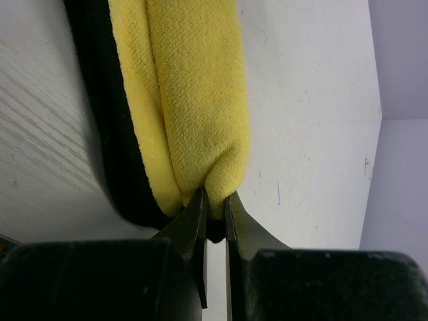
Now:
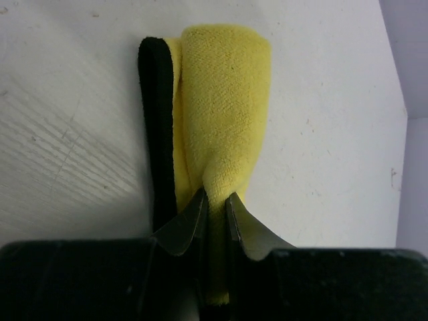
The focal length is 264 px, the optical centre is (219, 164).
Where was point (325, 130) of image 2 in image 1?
[317, 104]
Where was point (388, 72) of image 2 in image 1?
[370, 71]
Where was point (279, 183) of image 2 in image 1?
[280, 138]
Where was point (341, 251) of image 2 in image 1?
on the gripper
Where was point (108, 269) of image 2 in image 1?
on the gripper
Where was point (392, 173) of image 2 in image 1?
[366, 162]
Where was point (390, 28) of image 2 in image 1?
[375, 31]
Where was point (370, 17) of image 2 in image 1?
[360, 16]
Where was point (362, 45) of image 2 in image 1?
[351, 39]
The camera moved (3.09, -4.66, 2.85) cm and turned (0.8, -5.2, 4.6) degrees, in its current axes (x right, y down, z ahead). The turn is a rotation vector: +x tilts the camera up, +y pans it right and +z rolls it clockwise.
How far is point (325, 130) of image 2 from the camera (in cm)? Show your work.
Match in image 1: (317, 104)
Lens distortion: small
With the camera's turn undone = (317, 104) rotated by (-0.8, 5.2, -4.6) degrees = (340, 97)
Disparity in y = 97 - 130 = -33 px
Pixels from centre = 97 - 164 = -67 px
Depth = (focal length * move down - pixels from centre * move ahead) / disparity = (264 * (-4.66) - (-67) * 2.85) / (-33) = (-1230.24 - (-190.95)) / (-33) = -1039.29 / (-33) = 31.5 cm
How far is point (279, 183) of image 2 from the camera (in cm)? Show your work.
Match in image 1: (280, 138)
Lens distortion: small
With the camera's turn undone = (280, 138) rotated by (-0.8, 5.2, -4.6) degrees = (304, 135)
Disparity in y = 135 - 183 = -48 px
Pixels from centre = 135 - 164 = -29 px
Depth = (focal length * move down - pixels from centre * move ahead) / disparity = (264 * (-4.66) - (-29) * 2.85) / (-48) = (-1230.24 - (-82.65)) / (-48) = -1147.59 / (-48) = 23.9 cm
